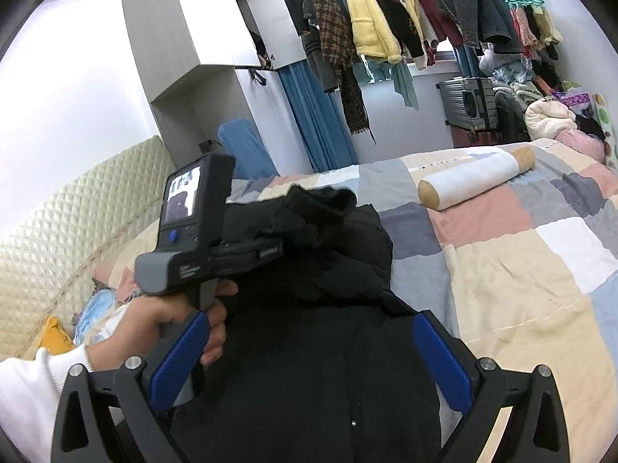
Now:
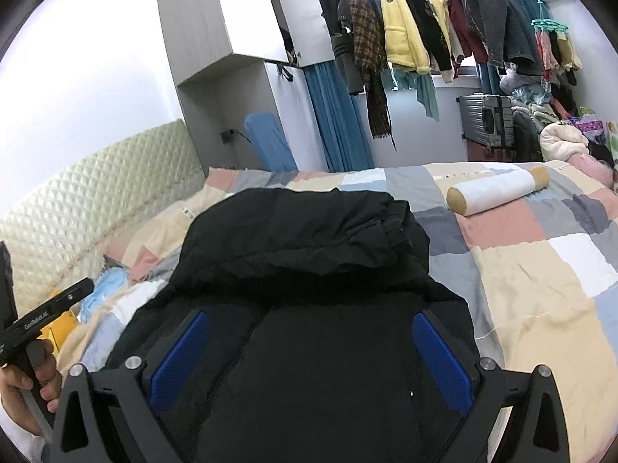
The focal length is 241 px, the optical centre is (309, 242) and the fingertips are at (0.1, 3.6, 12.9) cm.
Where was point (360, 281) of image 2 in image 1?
[315, 293]
